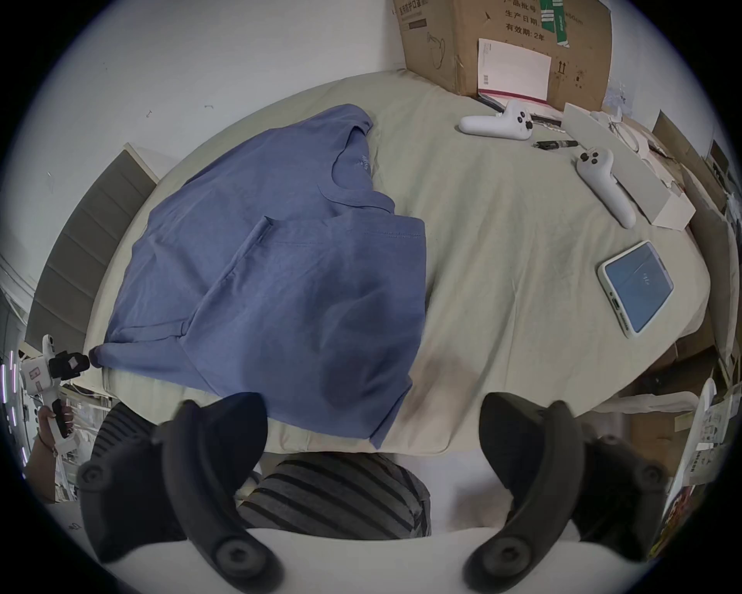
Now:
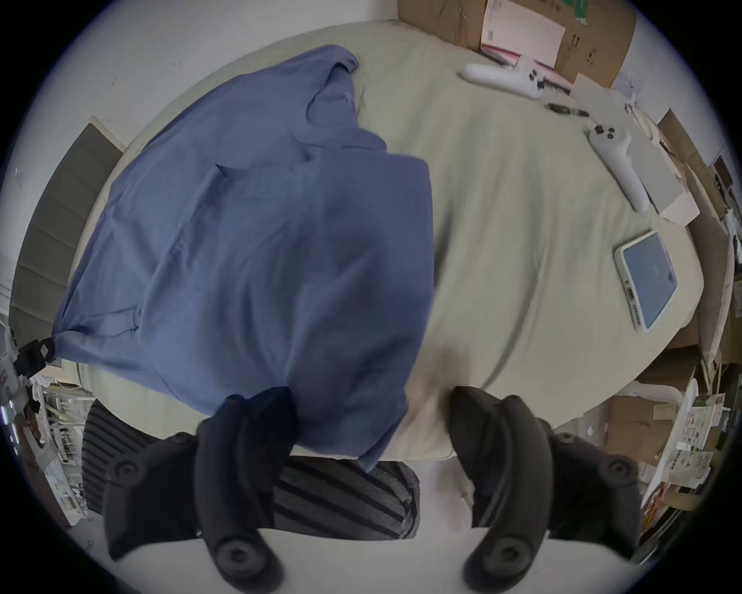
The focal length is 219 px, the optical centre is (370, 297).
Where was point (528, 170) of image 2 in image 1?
[512, 210]
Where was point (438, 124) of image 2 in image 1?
[436, 180]
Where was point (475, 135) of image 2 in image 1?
[466, 187]
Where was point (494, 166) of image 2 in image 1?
[481, 212]
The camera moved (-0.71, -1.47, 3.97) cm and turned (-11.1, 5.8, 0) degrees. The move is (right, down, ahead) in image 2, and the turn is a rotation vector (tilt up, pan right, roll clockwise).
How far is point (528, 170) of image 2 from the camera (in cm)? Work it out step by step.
Same point in image 1: (512, 210)
Lens distortion: too large to triangulate
Depth ≈ 12.4 cm
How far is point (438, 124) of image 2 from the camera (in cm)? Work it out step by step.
Same point in image 1: (436, 180)
Lens distortion: too large to triangulate
Depth ≈ 13.9 cm
